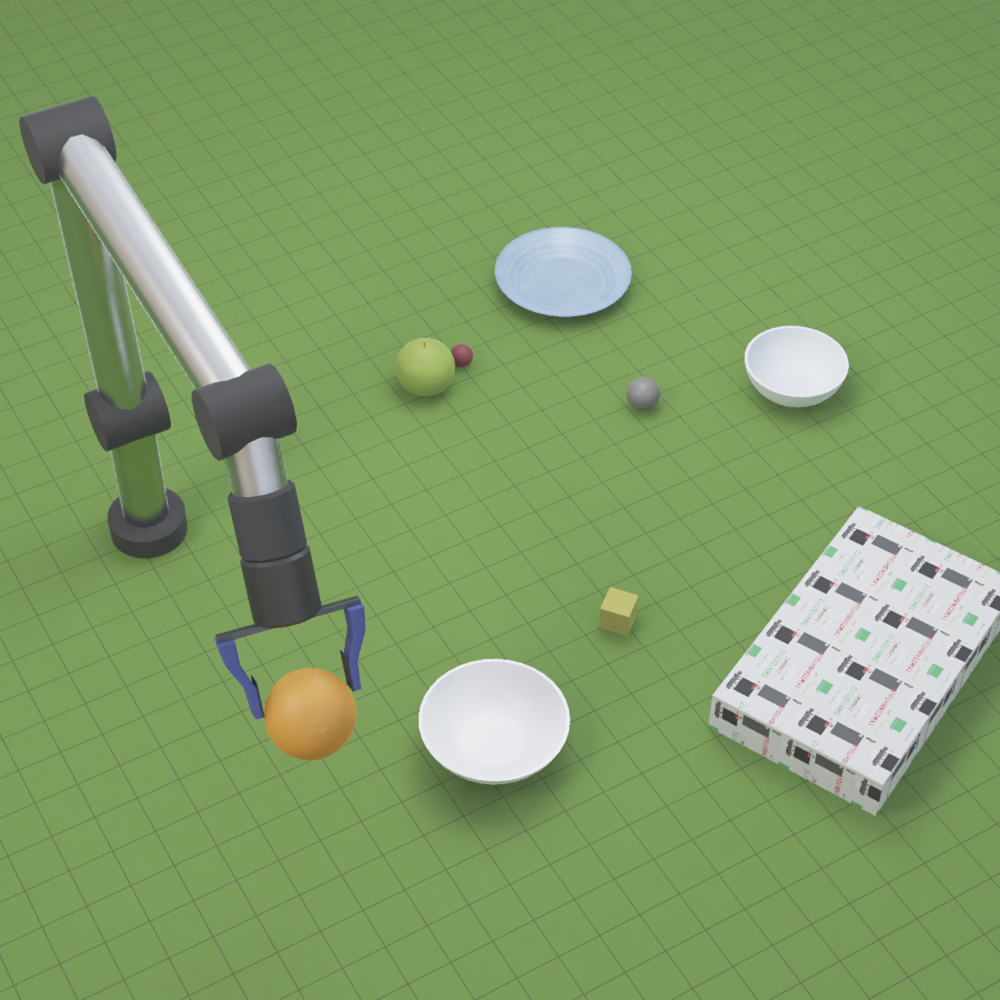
please estimate depth for the ball at x=462, y=355

2.42 m

What's the range from the camera to the bowl at x=494, y=721?

2.07 m

Give the depth of the spot at pixel x=437, y=747 relative to the camera.

2.03 m

Measure the ball at x=462, y=355 to the bowl at x=494, y=721, straight line.

0.53 m

Depth of the spot at pixel x=750, y=852 from the viewer?

1.97 m

Is the spot at pixel x=178, y=74 further away from the camera than the spot at pixel x=191, y=959? Answer yes or no.

yes

